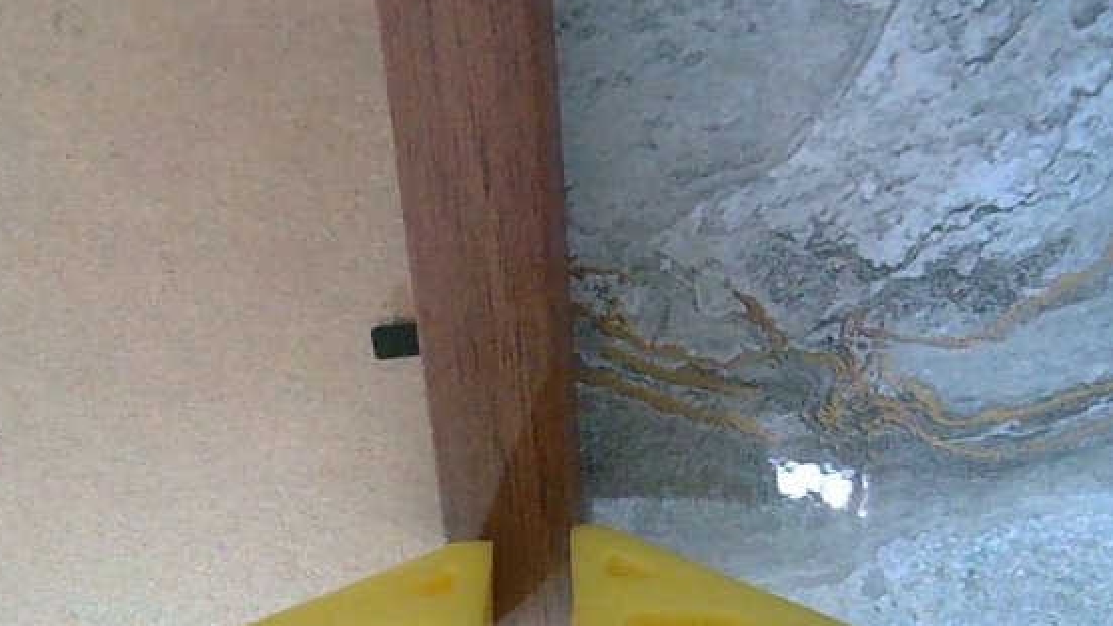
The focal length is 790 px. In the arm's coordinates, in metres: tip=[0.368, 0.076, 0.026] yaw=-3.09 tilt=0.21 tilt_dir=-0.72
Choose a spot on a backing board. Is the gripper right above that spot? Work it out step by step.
Backing board: pixel (115, 193)
Where the gripper would land: (526, 570)
Gap right in the image ≈ -0.054 m
Gap up in the image ≈ 0.043 m
Image right, in the arm's axes = (cos(yaw), sin(yaw)) = (cos(-3.09), sin(-3.09)) = (-0.999, -0.052)
Image up, in the arm's axes = (-sin(yaw), cos(yaw)) = (0.052, -0.999)
Move = gap right * image right + gap up * image up = -0.054 * (-0.999, -0.052) + 0.043 * (0.052, -0.999) = (0.056, -0.040) m
New position = tip + move = (0.368, 0.076) + (0.056, -0.040) = (0.424, 0.036) m
Length of the move = sqrt(0.056^2 + (-0.040)^2) = 0.069 m
Lined up (within 0.02 m)? 0.069 >= 0.02, so no
